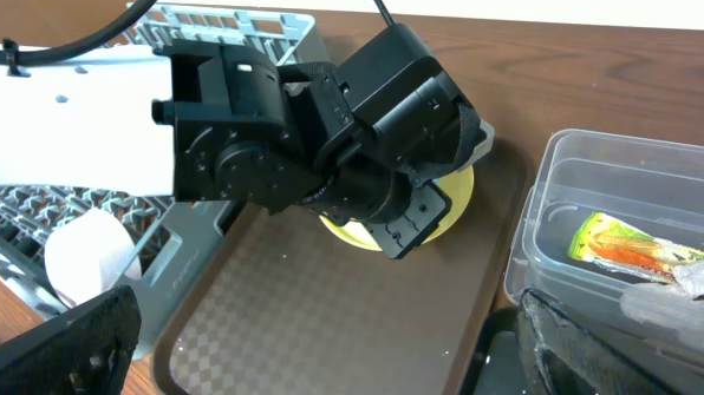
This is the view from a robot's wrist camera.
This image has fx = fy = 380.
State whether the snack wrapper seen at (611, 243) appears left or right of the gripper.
right
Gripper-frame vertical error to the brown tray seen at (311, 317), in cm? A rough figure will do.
22 cm down
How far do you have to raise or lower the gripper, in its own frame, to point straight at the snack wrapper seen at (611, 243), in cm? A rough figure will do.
12 cm down
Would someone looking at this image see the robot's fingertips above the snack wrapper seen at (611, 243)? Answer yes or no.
no
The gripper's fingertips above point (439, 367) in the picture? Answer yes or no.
yes
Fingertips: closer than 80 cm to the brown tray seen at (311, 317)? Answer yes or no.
yes
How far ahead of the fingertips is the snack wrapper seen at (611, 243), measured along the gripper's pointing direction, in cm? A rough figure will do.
21 cm
